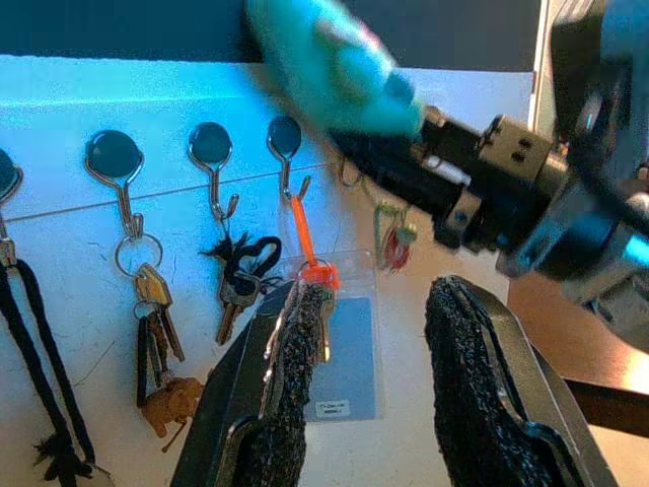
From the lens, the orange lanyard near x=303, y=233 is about 22.6 centimeters away.
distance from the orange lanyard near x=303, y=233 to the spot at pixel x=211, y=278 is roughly 5.7 centimeters
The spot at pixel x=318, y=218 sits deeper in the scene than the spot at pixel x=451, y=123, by 4.0 centimeters.
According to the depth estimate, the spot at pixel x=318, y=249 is 24.2 centimeters from the camera.
